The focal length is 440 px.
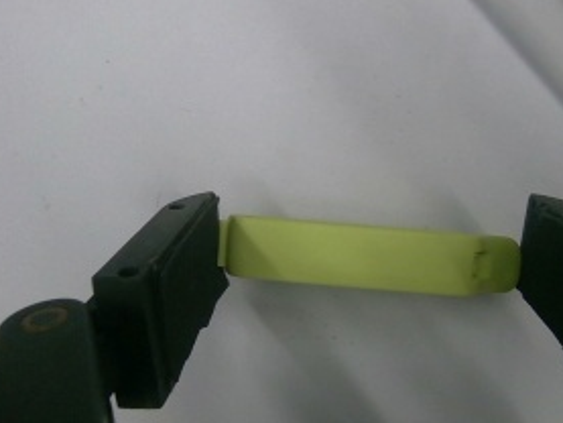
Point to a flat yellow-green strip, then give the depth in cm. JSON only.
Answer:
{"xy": [366, 259], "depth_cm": 8.5}

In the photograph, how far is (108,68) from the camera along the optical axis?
12.8cm

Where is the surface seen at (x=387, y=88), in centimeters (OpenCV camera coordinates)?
(2.9, -3.3, 11.6)

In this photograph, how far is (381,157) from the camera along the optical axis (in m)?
0.12

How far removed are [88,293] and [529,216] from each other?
0.11m

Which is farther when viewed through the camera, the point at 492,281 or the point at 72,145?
the point at 72,145

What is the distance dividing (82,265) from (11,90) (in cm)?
5.3

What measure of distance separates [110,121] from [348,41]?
6.8 cm

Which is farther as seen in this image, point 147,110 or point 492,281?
point 147,110

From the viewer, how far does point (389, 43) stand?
0.382 ft

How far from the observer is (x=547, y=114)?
0.358 feet

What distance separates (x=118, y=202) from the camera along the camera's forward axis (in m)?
0.12

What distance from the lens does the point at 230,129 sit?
0.12 meters

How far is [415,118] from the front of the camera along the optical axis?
0.11 meters

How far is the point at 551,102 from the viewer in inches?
4.29

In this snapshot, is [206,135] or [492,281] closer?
[492,281]

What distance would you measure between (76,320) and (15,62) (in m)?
0.10

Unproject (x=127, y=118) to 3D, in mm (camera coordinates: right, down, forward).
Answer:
(-41, -25, 126)
